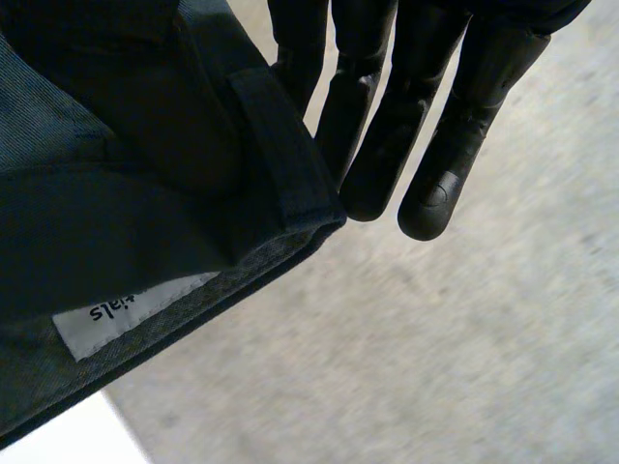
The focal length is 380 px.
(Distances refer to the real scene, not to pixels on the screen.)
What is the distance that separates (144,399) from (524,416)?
663 mm

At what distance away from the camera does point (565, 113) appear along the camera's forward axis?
665 mm

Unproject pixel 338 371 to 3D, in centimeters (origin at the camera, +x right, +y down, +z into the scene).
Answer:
(5.8, 25.1, 66.8)

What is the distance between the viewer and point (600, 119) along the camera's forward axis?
2.145 ft

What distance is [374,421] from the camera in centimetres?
64.5

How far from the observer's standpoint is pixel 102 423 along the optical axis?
65.7 centimetres

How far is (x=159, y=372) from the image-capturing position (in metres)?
0.712

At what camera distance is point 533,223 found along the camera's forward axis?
25.81 inches

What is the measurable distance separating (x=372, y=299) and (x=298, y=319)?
0.458 feet

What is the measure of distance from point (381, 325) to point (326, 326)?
98 millimetres

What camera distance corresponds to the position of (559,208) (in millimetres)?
651

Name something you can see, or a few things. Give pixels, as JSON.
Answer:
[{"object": "white label", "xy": [127, 314]}]

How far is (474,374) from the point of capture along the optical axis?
0.636 metres

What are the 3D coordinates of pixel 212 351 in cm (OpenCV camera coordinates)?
(-17.4, 22.8, 70.6)

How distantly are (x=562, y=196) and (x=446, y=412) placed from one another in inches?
16.48
